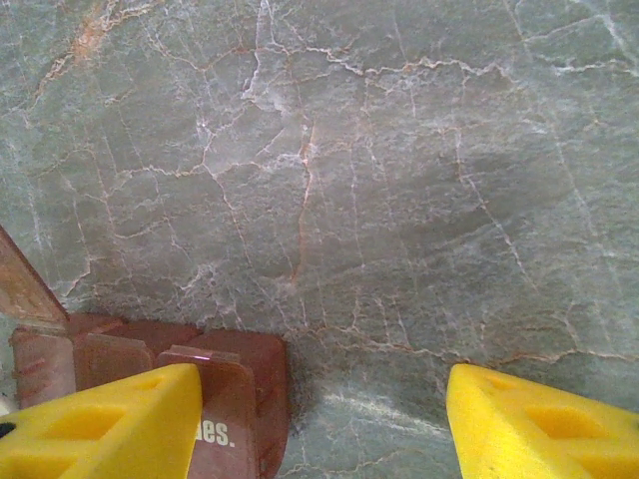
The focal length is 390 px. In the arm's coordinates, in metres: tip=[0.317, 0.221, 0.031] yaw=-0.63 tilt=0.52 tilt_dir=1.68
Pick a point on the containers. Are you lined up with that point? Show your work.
Containers: pixel (245, 374)
Spot straight below the gripper: (343, 361)
Offset right in the picture ≈ -0.016 m
Offset up in the picture ≈ 0.003 m
Picture right, in the arm's axes = (cos(yaw), sin(yaw)) = (cos(-0.63), sin(-0.63)) = (0.808, -0.589)
Picture up, in the arm's axes = (-sin(yaw), cos(yaw)) = (0.589, 0.808)
Move = offset right × picture right + offset up × picture up = -0.016 × (0.808, -0.589) + 0.003 × (0.589, 0.808) = (-0.011, 0.012) m
New position = tip + move = (0.317, 0.221) + (-0.011, 0.012) = (0.306, 0.233) m
Distance to move = √((-0.011)² + 0.012²) = 0.016 m
Lined up (within 0.02 m)? 0.016 < 0.02, so yes
